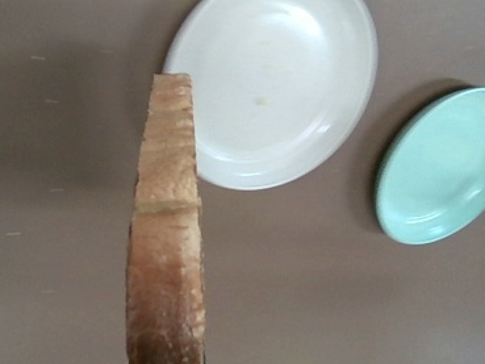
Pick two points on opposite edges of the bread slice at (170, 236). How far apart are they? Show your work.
Actual span ≈ 1.7 cm
Edges: (130, 236), (200, 236)
Span in pixels = 200 − 130 = 70 px
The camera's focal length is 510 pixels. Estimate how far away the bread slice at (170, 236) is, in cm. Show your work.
Distance = focal length × actual span / span in pixels = 510 × 1.7 / 70 = 12.4 cm
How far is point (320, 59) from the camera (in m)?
0.452
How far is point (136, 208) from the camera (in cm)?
13.4
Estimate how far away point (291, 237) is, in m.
0.559
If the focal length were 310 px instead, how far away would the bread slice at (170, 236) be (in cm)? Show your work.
Distance = focal length × actual span / span in pixels = 310 × 1.7 / 70 = 7.5 cm
